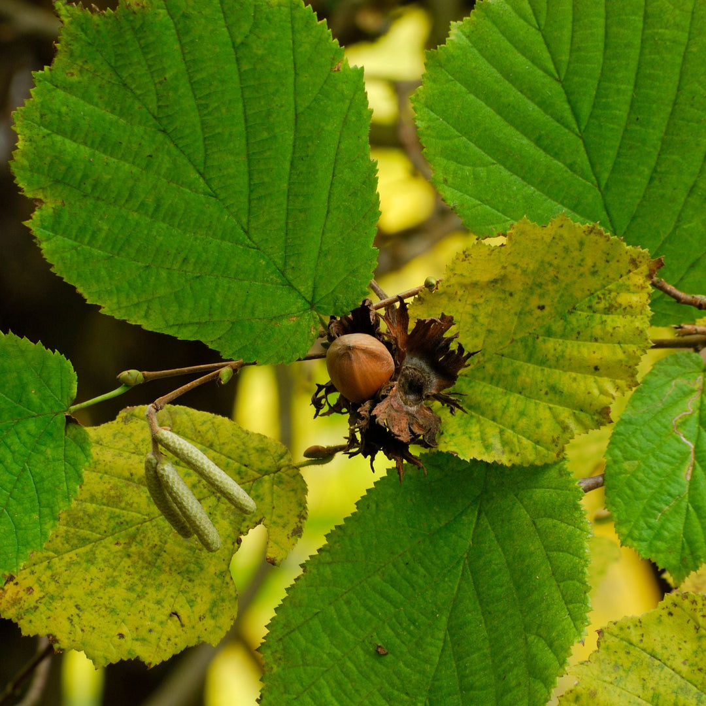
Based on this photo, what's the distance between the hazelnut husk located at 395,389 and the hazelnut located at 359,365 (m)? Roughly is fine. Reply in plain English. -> Roughly 0.01 m.
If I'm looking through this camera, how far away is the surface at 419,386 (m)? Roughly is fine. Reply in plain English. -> Looks like 0.27 m.
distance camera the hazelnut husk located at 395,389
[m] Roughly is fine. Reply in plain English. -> 0.26 m, roughly.
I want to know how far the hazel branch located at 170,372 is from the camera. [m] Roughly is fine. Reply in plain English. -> Depth: 0.28 m.
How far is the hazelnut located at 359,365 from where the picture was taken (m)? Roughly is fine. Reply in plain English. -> That's 0.26 m.
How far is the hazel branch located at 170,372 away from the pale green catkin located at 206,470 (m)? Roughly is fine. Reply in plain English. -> It comes to 0.03 m.
